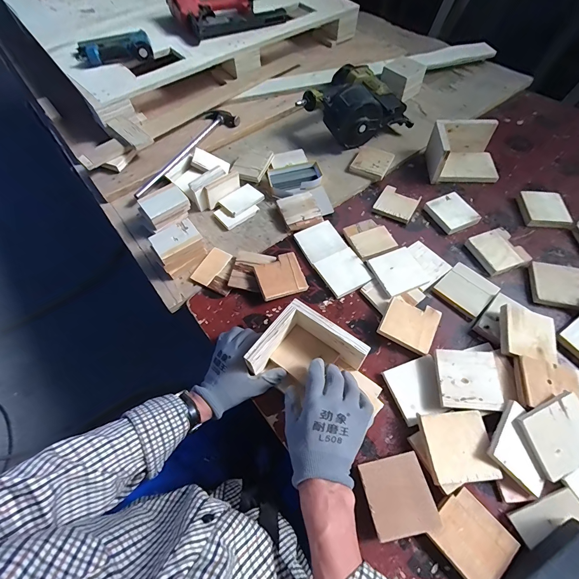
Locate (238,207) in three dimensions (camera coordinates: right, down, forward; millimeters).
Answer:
(-117, -189, 710)

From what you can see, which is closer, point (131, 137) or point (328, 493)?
point (328, 493)

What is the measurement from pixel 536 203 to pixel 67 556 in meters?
0.929

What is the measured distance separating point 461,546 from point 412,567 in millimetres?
69

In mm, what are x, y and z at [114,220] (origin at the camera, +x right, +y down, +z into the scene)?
(-402, -158, 707)

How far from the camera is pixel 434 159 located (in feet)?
2.386

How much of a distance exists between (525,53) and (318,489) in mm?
2049

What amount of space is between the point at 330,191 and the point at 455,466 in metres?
0.593

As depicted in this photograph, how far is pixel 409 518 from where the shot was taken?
404 millimetres

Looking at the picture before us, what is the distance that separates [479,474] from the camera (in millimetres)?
429

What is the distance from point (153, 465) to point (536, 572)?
1.598 ft

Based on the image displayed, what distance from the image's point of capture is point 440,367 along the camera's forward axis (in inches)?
19.50

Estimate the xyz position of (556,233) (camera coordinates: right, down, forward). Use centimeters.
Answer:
(57.3, -12.0, 66.2)

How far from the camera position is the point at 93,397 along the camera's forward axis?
47.92 inches

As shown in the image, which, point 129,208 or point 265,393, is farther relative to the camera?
point 129,208

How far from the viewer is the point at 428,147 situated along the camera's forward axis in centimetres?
78.6

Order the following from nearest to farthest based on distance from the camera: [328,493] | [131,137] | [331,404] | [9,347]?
[328,493], [331,404], [131,137], [9,347]

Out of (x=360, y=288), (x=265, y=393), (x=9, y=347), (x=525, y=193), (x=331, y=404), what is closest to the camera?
(x=331, y=404)

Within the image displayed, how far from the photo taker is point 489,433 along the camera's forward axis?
456 millimetres

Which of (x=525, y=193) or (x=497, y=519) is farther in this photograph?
(x=525, y=193)

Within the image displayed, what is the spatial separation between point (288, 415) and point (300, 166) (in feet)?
1.917

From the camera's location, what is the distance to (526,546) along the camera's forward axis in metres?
0.402

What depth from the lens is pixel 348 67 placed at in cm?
85.5
